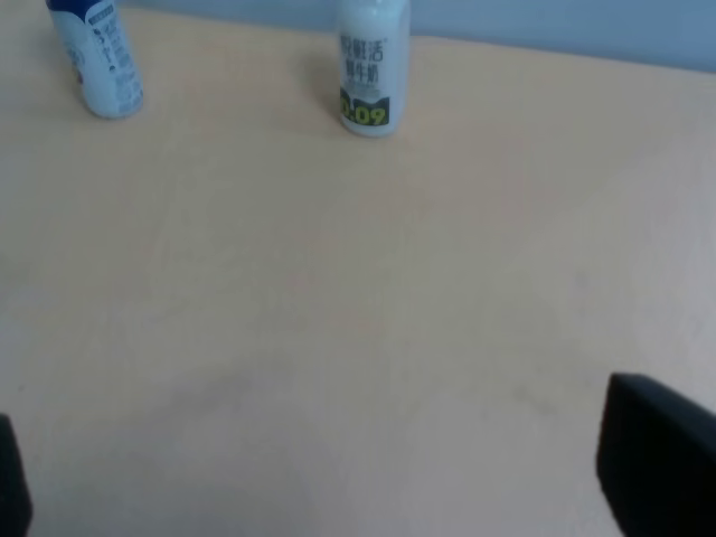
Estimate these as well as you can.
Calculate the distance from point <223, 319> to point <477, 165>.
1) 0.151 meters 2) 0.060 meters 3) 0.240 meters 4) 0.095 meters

3

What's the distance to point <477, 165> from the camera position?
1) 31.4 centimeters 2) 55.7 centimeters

2

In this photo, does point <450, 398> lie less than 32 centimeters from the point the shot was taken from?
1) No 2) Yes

1

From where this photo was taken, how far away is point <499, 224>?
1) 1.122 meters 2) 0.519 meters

2

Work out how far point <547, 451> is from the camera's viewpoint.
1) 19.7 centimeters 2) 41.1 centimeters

2

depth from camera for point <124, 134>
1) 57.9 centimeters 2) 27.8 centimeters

1

